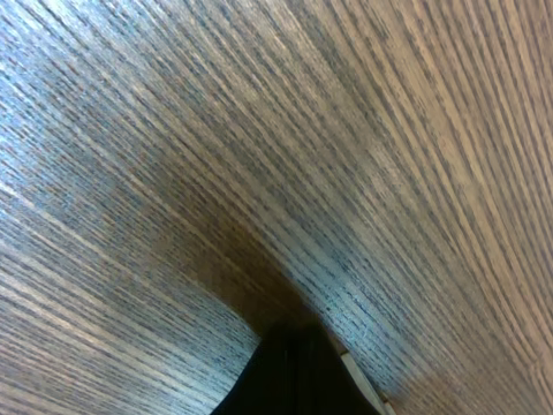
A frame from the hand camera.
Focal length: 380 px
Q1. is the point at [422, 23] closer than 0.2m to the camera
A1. Yes.

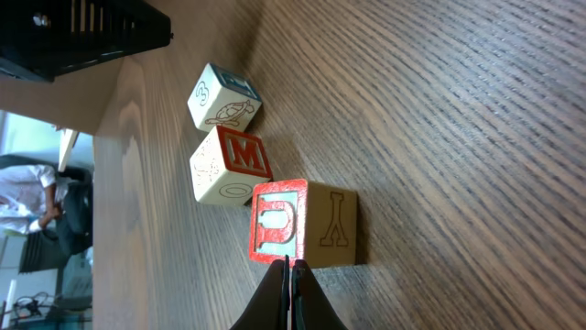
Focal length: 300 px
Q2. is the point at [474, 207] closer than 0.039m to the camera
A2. No.

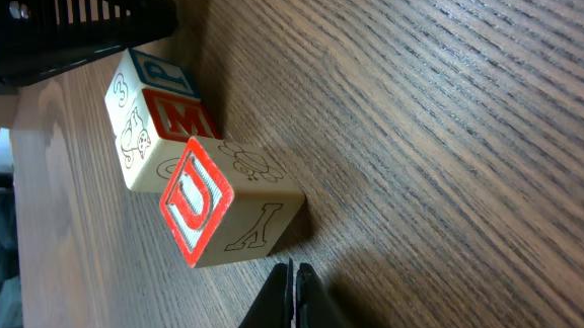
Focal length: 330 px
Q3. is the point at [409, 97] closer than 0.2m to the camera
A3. Yes.

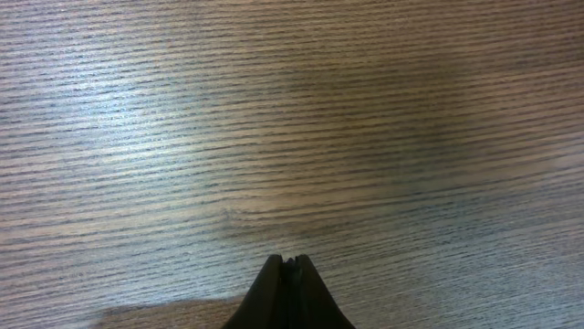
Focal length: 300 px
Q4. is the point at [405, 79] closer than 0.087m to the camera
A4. No.

